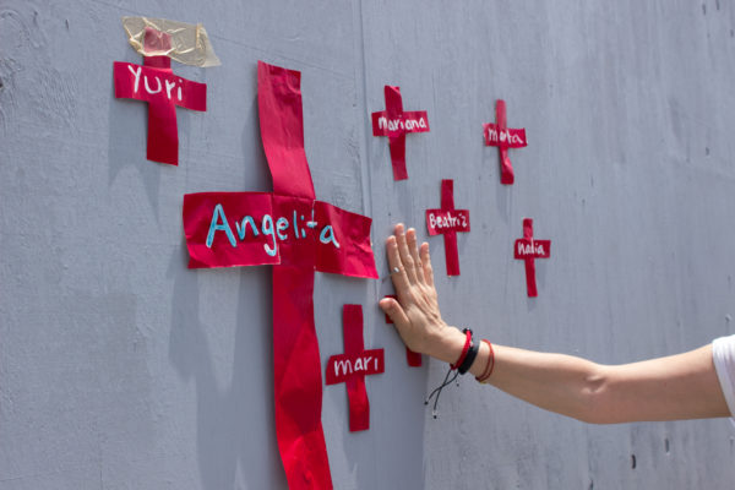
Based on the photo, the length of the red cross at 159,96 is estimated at 0.15 m.
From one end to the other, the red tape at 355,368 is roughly 0.15 m.
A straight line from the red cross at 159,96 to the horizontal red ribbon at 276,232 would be 0.20 m long.
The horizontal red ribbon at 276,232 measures 0.08 m across.
